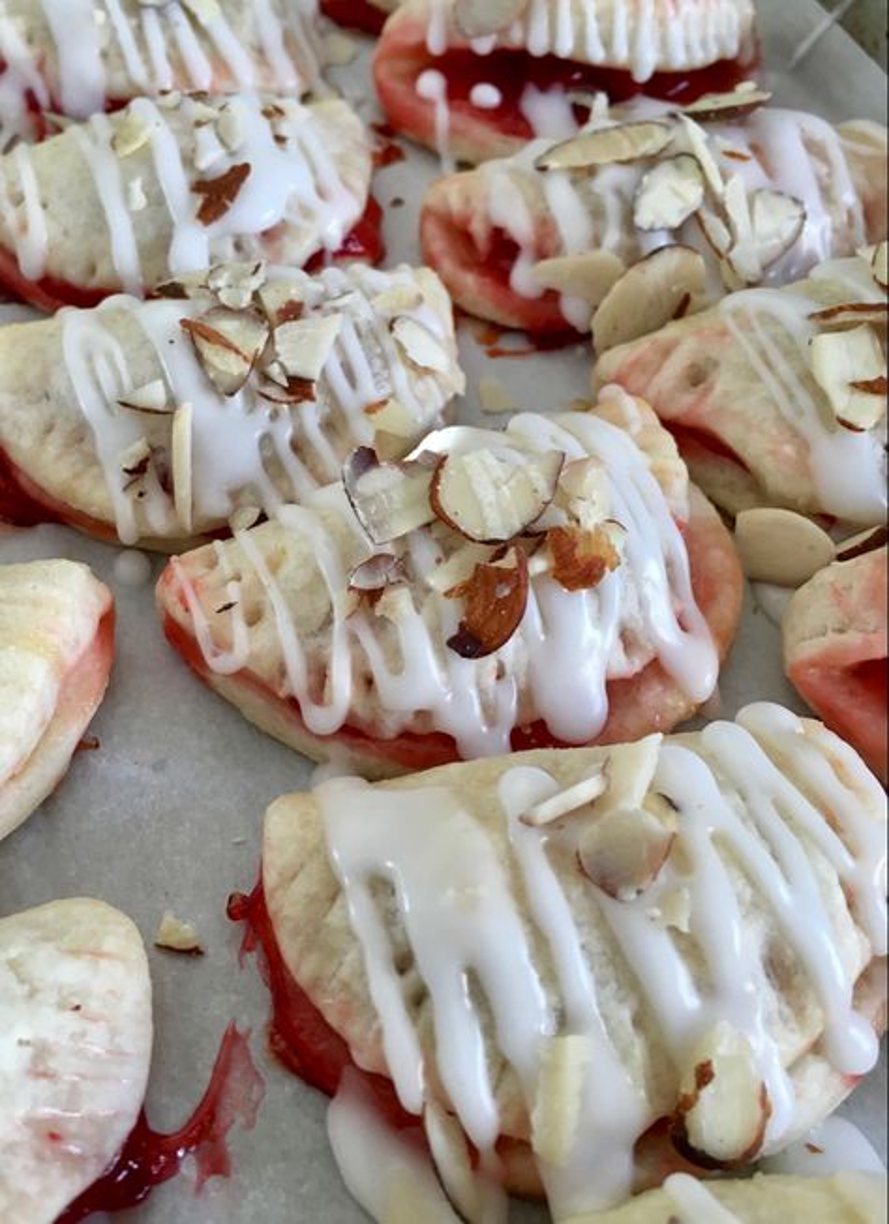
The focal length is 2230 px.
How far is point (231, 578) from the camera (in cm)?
32.9
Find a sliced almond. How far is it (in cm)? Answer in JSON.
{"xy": [723, 1101], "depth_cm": 27.8}
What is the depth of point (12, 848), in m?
0.321
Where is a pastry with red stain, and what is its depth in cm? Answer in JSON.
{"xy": [473, 595], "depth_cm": 31.6}
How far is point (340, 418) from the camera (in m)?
0.352
